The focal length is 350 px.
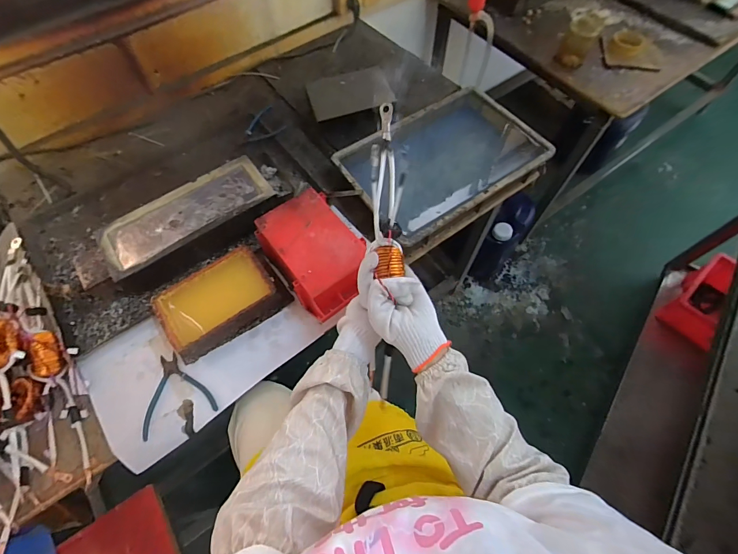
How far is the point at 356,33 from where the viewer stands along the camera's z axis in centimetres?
116.3

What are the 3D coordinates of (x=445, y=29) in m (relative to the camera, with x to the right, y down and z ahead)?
(0.317, -1.028, 1.458)

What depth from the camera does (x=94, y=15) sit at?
2.700 feet

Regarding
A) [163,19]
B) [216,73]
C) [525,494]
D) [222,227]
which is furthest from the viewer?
[216,73]

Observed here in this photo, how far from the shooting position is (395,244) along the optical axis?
1.639ft

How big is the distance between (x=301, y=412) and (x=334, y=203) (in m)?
0.536

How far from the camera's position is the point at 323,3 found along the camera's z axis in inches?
43.92

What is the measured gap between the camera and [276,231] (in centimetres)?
66.3

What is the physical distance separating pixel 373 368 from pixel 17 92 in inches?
41.73

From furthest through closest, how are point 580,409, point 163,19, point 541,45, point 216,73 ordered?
point 580,409 → point 541,45 → point 216,73 → point 163,19

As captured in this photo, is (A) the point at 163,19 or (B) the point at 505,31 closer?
(A) the point at 163,19

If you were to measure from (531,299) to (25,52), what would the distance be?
1.884 meters

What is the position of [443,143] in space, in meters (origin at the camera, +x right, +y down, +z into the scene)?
(0.188, -0.336, 0.889)

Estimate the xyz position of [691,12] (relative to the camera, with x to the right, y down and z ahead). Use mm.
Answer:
(1191, -976, 1297)

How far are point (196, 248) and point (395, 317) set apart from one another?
50.1cm

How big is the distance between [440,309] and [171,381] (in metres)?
1.194

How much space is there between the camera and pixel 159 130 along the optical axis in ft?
3.315

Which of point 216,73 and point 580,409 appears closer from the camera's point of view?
point 216,73

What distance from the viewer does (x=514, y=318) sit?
1600 mm

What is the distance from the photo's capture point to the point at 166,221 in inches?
28.45

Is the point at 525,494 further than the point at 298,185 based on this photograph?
No

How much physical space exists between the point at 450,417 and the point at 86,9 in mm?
1151

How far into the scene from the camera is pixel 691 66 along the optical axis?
1131mm
